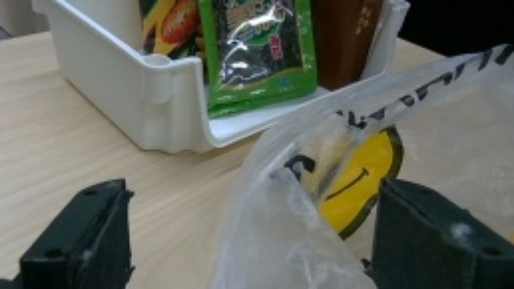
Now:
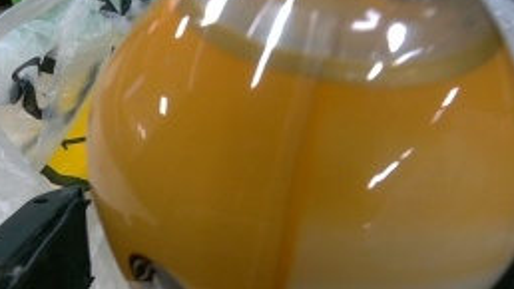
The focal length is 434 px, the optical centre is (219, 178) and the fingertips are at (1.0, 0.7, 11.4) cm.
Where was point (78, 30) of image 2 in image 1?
[329, 139]
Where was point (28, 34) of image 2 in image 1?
[297, 141]
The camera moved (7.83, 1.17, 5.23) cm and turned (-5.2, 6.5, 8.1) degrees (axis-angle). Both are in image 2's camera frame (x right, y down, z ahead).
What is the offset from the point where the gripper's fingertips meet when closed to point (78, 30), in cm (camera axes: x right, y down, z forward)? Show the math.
In image 1: (329, 139)
Lens distortion: small
Corrected for the turn = (329, 139) rotated by (5.2, -6.5, -8.1) degrees = (270, 89)
Disparity in x = 270 - 78 = 192 px
Pixels from centre = 270 - 219 = 51 px
Depth = (focal length * move right - pixels from centre * move ahead) / disparity = (434 * 7.83 - 51 * 5.23) / 192 = (3398.22 - 266.73) / 192 = 3131.49 / 192 = 16.3 cm
Right of the camera = (x - centre x) * depth / focal length = (78 - 219) * 16.3 / 434 = -5.3 cm
Down from the camera = (y - centre y) * depth / focal length = (30 - 178) * 16.3 / 434 = -5.6 cm
Offset = (right, down, depth) - fingertips = (-5.3, -5.6, 16.3) - (1.0, 0.7, 11.4) = (-6.3, -6.3, 4.9) cm
Is that point where the fingertips would close? no
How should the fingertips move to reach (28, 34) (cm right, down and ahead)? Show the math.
In image 1: (297, 141)
Lens distortion: small
Corrected for the turn = (297, 141) rotated by (5.2, -6.5, -8.1) degrees = (239, 95)
Disparity in x = 239 - 28 = 211 px
Pixels from centre = 239 - 219 = 20 px
Depth = (focal length * move right - pixels from centre * move ahead) / disparity = (434 * 7.83 - 20 * 5.23) / 211 = (3398.22 - 104.6) / 211 = 3293.62 / 211 = 15.6 cm
Right of the camera = (x - centre x) * depth / focal length = (28 - 219) * 15.6 / 434 = -6.9 cm
Down from the camera = (y - centre y) * depth / focal length = (34 - 178) * 15.6 / 434 = -5.2 cm
Offset = (right, down, depth) - fingertips = (-6.9, -5.2, 15.6) - (1.0, 0.7, 11.4) = (-7.9, -5.9, 4.2) cm
Is that point where the fingertips would close? no
